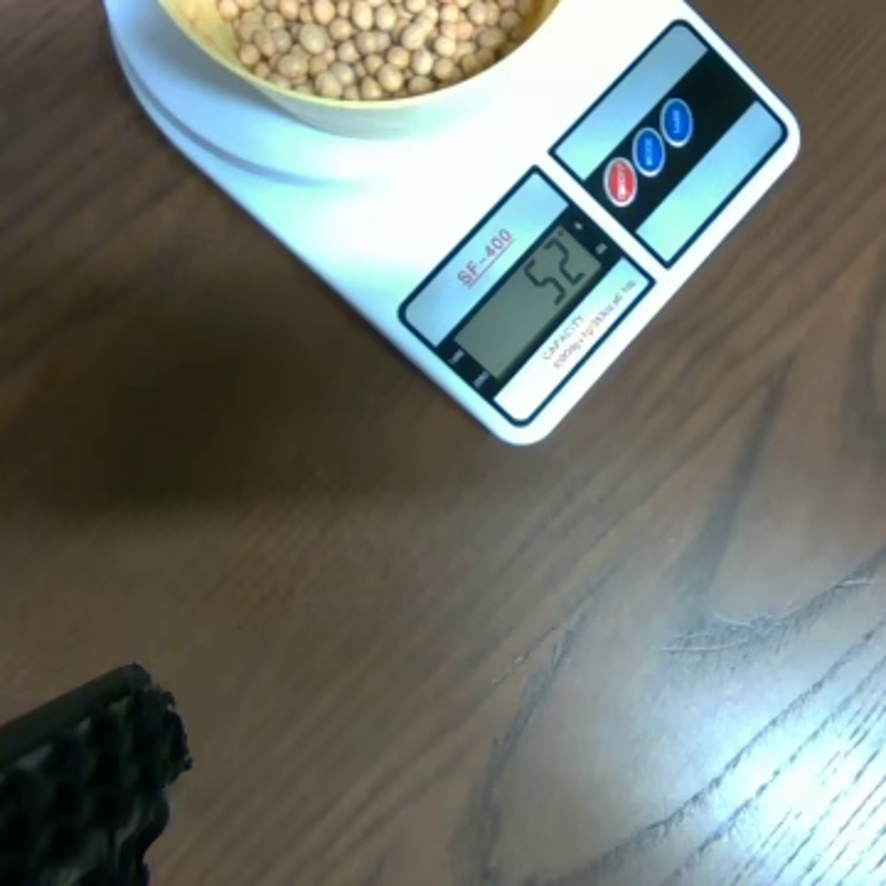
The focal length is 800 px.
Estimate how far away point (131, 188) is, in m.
0.272
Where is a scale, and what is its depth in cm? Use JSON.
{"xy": [510, 232], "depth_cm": 26.0}
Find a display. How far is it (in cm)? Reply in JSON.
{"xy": [537, 294], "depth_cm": 26.2}
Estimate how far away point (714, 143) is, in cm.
27.2
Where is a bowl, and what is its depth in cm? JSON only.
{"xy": [395, 119], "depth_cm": 22.1}
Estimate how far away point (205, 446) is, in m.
0.266
